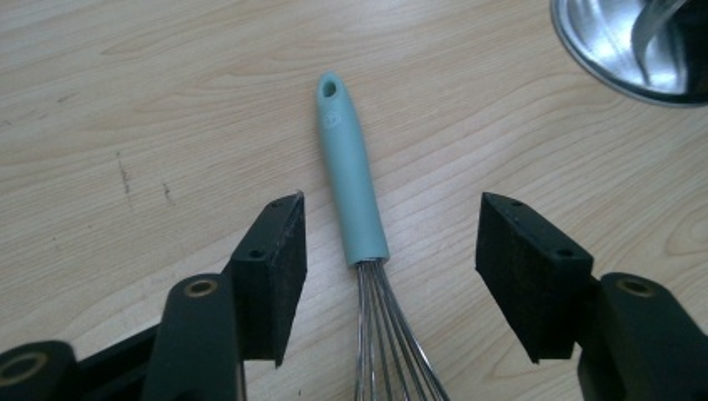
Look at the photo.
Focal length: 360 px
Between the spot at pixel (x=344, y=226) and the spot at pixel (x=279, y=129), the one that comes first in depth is the spot at pixel (x=344, y=226).
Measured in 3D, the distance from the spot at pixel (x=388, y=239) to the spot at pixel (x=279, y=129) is 9.6 centimetres.
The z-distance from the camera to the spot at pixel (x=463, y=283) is 19.6 centimetres.
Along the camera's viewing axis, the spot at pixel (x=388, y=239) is 20.3 centimetres out.
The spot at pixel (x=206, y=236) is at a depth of 20.0 centimetres.
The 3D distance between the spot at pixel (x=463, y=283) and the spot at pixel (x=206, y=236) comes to 14.3 centimetres.
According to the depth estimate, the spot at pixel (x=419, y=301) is 19.2 centimetres from the camera.
